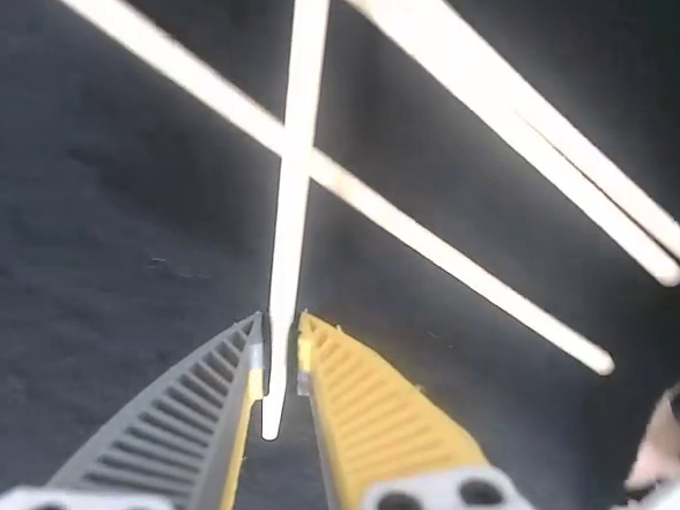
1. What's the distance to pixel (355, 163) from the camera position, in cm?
roughly 12.6 cm
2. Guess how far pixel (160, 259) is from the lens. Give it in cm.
roughly 13.6 cm
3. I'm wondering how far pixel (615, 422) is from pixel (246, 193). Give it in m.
roughly 0.126 m
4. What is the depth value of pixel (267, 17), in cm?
roughly 11.4 cm
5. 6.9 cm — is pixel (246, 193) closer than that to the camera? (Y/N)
N
